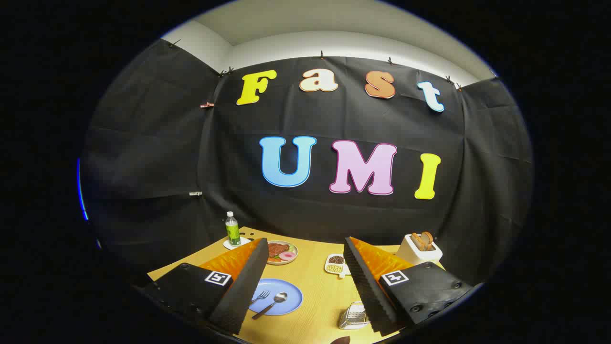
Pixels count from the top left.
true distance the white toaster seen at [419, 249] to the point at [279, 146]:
35.0 in
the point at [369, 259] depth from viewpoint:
3.7 in
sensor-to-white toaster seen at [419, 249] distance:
16.0 in
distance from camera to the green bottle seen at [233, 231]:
25.5 in
